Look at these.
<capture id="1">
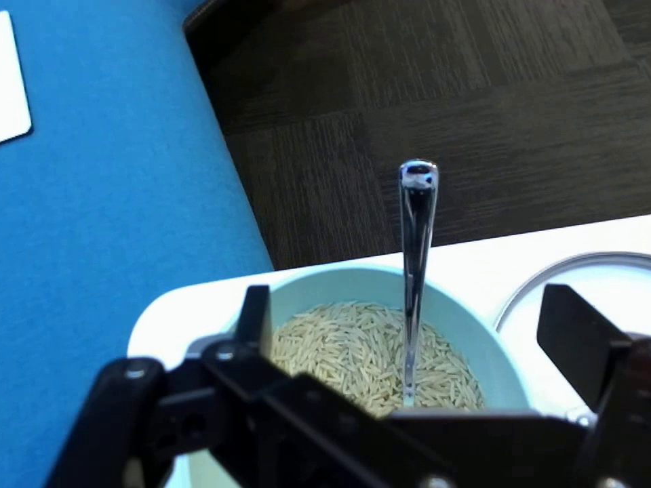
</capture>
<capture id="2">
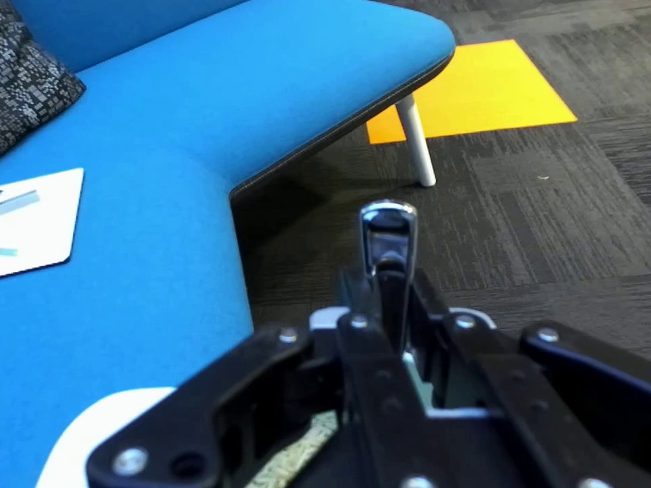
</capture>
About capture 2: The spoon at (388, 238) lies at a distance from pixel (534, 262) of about 42.1 inches.
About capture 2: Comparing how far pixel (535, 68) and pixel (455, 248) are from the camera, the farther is pixel (535, 68).
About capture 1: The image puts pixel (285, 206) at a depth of 40.3 inches.
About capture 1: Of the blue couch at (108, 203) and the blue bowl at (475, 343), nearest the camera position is the blue bowl.
